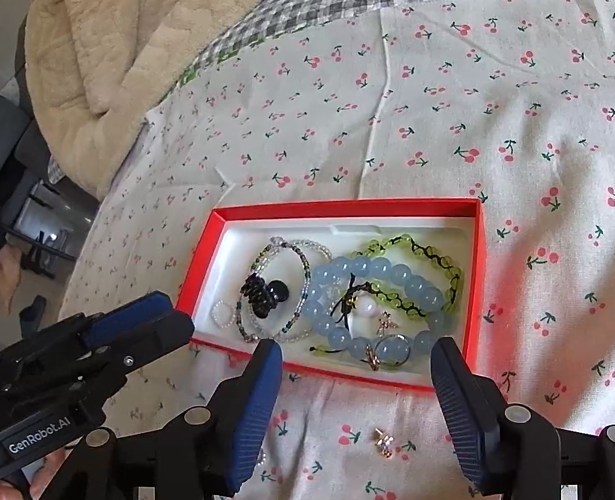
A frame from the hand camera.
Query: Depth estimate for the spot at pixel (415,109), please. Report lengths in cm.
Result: 26.2 cm
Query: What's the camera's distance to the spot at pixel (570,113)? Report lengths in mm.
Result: 182 mm
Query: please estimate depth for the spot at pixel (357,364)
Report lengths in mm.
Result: 166 mm
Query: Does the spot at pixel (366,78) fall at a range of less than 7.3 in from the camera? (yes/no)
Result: No
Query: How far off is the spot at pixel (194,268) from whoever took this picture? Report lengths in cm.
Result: 23.4 cm
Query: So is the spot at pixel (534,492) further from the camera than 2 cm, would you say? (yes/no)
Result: Yes
